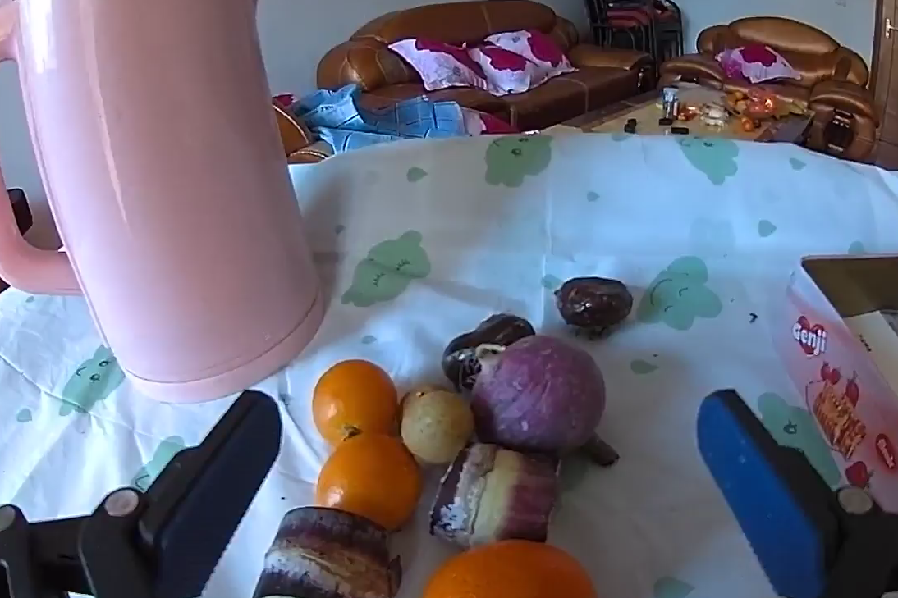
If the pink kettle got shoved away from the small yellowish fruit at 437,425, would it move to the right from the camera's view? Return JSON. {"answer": "no"}
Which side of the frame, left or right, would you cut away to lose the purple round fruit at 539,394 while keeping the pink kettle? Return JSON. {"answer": "right"}
